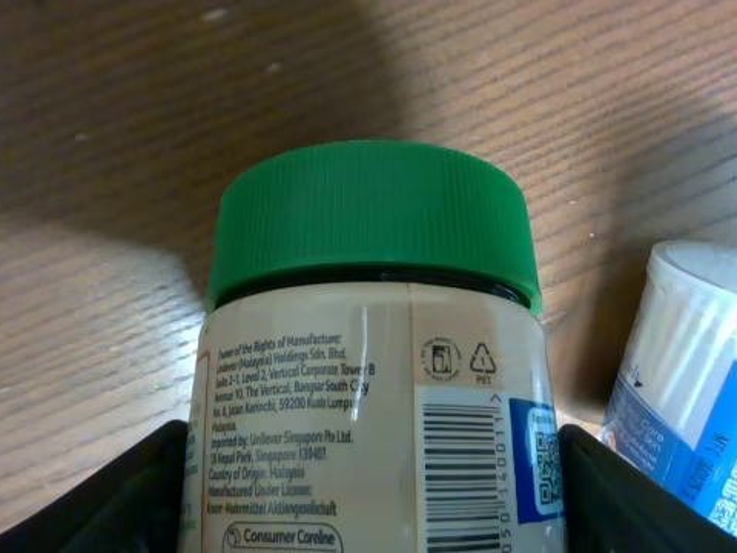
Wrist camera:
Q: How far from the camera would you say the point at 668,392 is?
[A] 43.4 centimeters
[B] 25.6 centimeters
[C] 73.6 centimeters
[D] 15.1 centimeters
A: D
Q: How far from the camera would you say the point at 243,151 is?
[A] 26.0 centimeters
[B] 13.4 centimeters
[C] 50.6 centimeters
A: B
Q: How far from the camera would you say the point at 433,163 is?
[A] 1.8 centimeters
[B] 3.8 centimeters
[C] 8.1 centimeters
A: C
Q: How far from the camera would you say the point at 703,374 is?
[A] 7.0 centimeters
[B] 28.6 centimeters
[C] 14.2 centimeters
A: C
